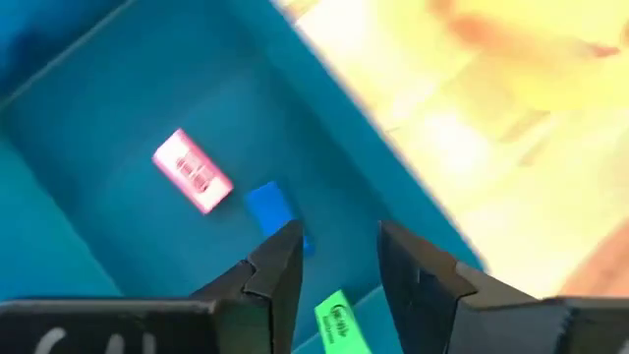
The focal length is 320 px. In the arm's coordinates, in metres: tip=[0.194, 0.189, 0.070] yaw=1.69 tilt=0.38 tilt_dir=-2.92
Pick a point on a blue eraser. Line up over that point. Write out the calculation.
Blue eraser: pixel (267, 205)
Spot straight below the gripper: (339, 215)
Gap right in the picture ≈ -0.043 m
Gap up in the picture ≈ 0.006 m
Picture right, in the arm's axes = (cos(yaw), sin(yaw)) = (cos(1.69), sin(1.69)) = (-0.119, 0.993)
Picture up, in the arm's axes = (-sin(yaw), cos(yaw)) = (-0.993, -0.119)
Move = gap right × picture right + gap up × picture up = -0.043 × (-0.119, 0.993) + 0.006 × (-0.993, -0.119) = (-0.001, -0.043) m
New position = tip + move = (0.194, 0.189) + (-0.001, -0.043) = (0.193, 0.146) m
Length of the move = √((-0.001)² + (-0.043)²) = 0.043 m
Lined up already (within 0.02 m)? 0.043 ≥ 0.02, so no
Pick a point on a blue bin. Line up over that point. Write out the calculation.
Blue bin: pixel (198, 65)
Spot straight below the gripper: (339, 215)
Gap right in the picture ≈ -0.088 m
Gap up in the picture ≈ 0.093 m
Picture right, in the arm's axes = (cos(yaw), sin(yaw)) = (cos(1.69), sin(1.69)) = (-0.119, 0.993)
Picture up, in the arm's axes = (-sin(yaw), cos(yaw)) = (-0.993, -0.119)
Move = gap right × picture right + gap up × picture up = -0.088 × (-0.119, 0.993) + 0.093 × (-0.993, -0.119) = (-0.082, -0.098) m
New position = tip + move = (0.194, 0.189) + (-0.082, -0.098) = (0.112, 0.091) m
Length of the move = √((-0.082)² + (-0.098)²) = 0.128 m
Lined up already (within 0.02 m)? 0.128 ≥ 0.02, so no
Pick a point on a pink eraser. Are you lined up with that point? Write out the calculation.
Pink eraser: pixel (180, 158)
Spot straight below the gripper: (339, 215)
Gap right in the picture ≈ -0.095 m
Gap up in the picture ≈ 0.034 m
Picture right, in the arm's axes = (cos(yaw), sin(yaw)) = (cos(1.69), sin(1.69)) = (-0.119, 0.993)
Picture up, in the arm's axes = (-sin(yaw), cos(yaw)) = (-0.993, -0.119)
Move = gap right × picture right + gap up × picture up = -0.095 × (-0.119, 0.993) + 0.034 × (-0.993, -0.119) = (-0.022, -0.098) m
New position = tip + move = (0.194, 0.189) + (-0.022, -0.098) = (0.172, 0.091) m
Length of the move = √((-0.022)² + (-0.098)²) = 0.100 m
Lined up (within 0.02 m)? 0.100 ≥ 0.02, so no
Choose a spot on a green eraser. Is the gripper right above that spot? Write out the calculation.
Green eraser: pixel (339, 329)
Spot straight below the gripper: (339, 215)
Gap right in the picture ≈ -0.002 m
Gap up in the picture ≈ -0.057 m
Picture right, in the arm's axes = (cos(yaw), sin(yaw)) = (cos(1.69), sin(1.69)) = (-0.119, 0.993)
Picture up, in the arm's axes = (-sin(yaw), cos(yaw)) = (-0.993, -0.119)
Move = gap right × picture right + gap up × picture up = -0.002 × (-0.119, 0.993) + (-0.057) × (-0.993, -0.119) = (0.057, 0.005) m
New position = tip + move = (0.194, 0.189) + (0.057, 0.005) = (0.251, 0.194) m
Length of the move = √(0.057² + 0.005²) = 0.057 m
Lined up (within 0.02 m)? 0.057 ≥ 0.02, so no
